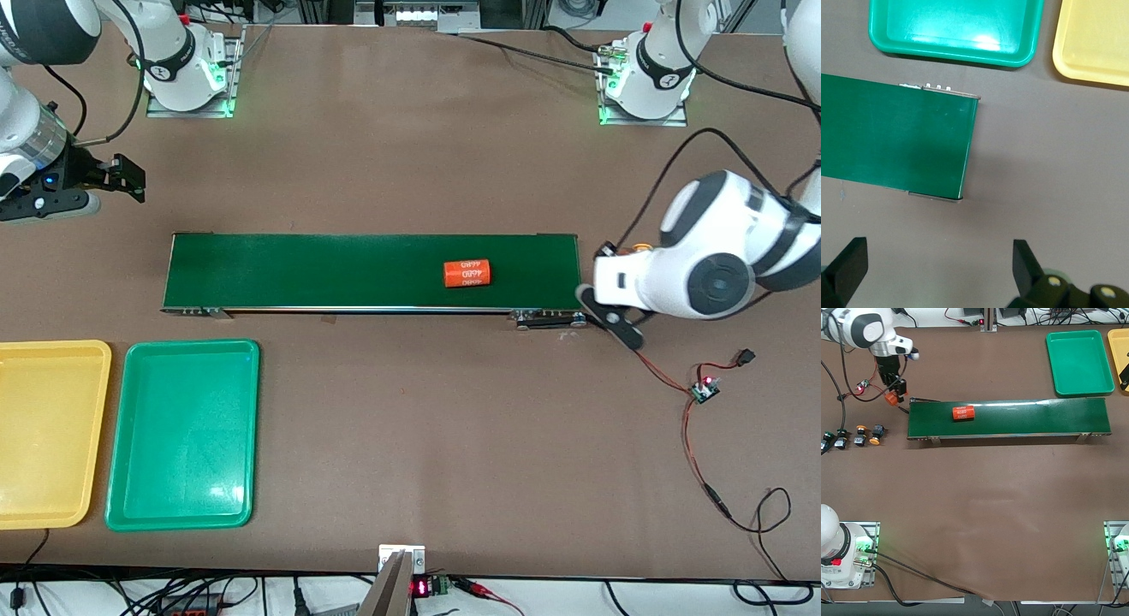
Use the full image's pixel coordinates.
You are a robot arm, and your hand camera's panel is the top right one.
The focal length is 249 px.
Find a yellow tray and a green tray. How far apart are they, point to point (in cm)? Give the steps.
Yellow tray: pixel (1111, 39), depth ≈ 37.7 cm
Green tray: pixel (955, 29), depth ≈ 38.6 cm
Difference across the image ≈ 23.9 cm
Depth difference = 38.6 − 37.7 = 0.9 cm
Total distance = √(difference across the image² + depth difference²) = √(23.9² + 0.9²) = 23.9 cm
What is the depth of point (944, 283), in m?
0.483
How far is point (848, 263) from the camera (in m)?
0.124
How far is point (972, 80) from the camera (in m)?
0.402
